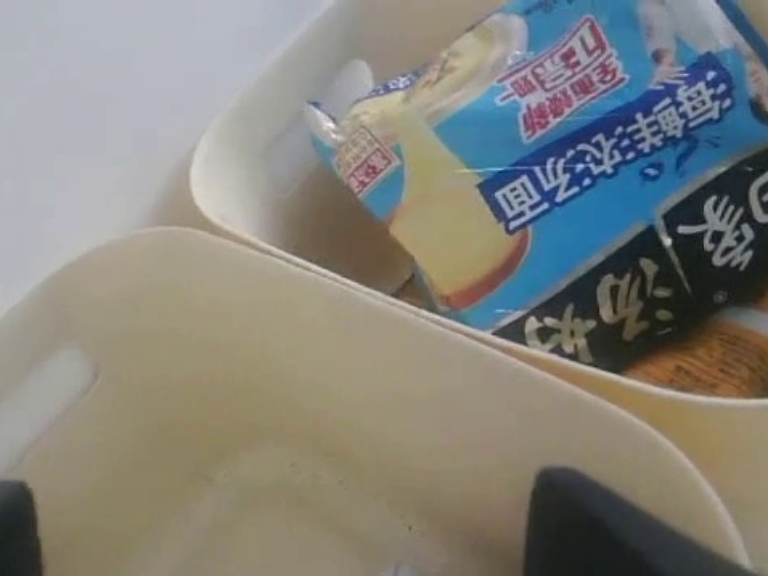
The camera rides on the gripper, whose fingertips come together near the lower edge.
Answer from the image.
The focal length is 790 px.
Question: Which way to the circle bin at pixel (230, 453) from the tool tip, left or right?
Answer: Left

Question: How far in front of the tool tip does the circle bin at pixel (230, 453) sit along the tool axis, ignoring sideways offset?
Answer: 0.232 m

